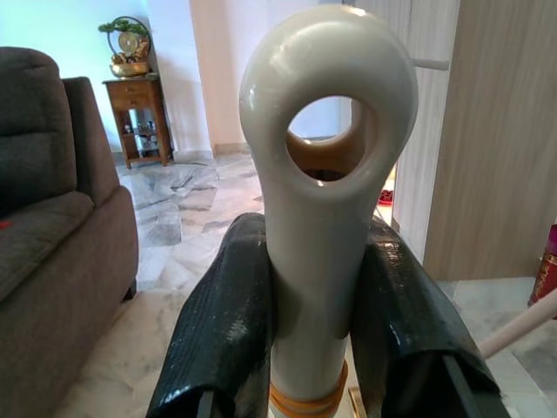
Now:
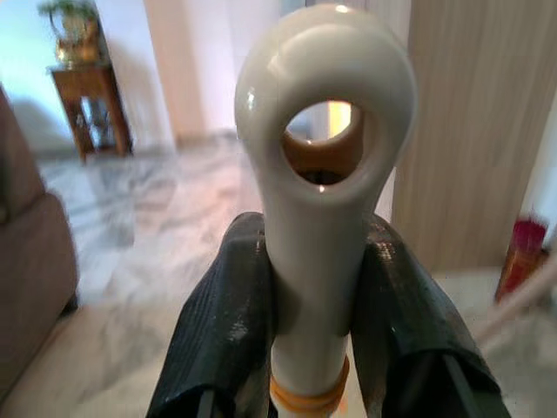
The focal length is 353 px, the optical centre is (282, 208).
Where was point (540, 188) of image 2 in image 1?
out of view
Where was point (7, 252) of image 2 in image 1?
[93, 236]
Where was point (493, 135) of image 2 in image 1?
[529, 147]
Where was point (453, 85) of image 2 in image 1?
[493, 101]
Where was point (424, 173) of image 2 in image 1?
[462, 181]
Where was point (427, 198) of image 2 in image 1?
[464, 205]
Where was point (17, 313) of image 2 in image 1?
[97, 290]
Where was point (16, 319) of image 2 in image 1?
[96, 295]
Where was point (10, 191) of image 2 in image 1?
[96, 183]
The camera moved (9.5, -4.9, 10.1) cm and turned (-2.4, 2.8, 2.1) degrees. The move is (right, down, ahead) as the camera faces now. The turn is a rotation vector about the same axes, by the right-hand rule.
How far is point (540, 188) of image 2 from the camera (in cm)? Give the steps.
Same point in image 1: out of view, so can't triangulate
Estimated depth ≈ 103.8 cm
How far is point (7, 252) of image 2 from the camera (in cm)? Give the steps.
Same point in image 1: (93, 236)
Lens distortion: small
Without the rotation = (93, 236) rotated by (2.4, -2.8, -2.1) degrees = (72, 229)
Disparity in x = 72 - 7 = 65 px
Pixels from centre = 72 - 282 = -210 px
Depth = (focal length × move right - pixels from centre × move ahead) / disparity = (353 × 9.5 - (-210) × 10.1) / 65 = (3353.5 - (-2121)) / 65 = 5474.5 / 65 = 84.2 cm
